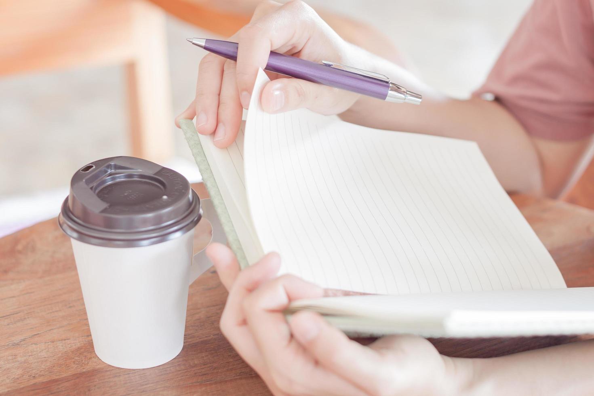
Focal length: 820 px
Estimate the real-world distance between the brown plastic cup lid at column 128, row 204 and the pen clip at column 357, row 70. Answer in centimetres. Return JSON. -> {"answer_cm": 18.5}
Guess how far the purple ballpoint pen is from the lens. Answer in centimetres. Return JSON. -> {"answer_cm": 50.6}
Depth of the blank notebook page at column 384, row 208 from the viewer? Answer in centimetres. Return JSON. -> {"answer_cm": 49.6}
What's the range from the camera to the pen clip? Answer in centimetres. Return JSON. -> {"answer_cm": 52.5}
